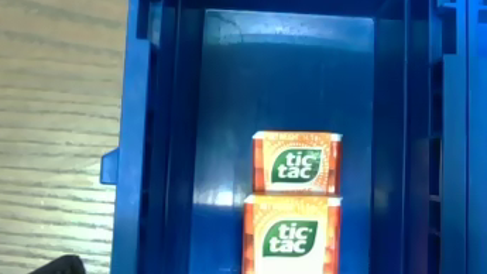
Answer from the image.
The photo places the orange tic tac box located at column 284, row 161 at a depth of 17cm.
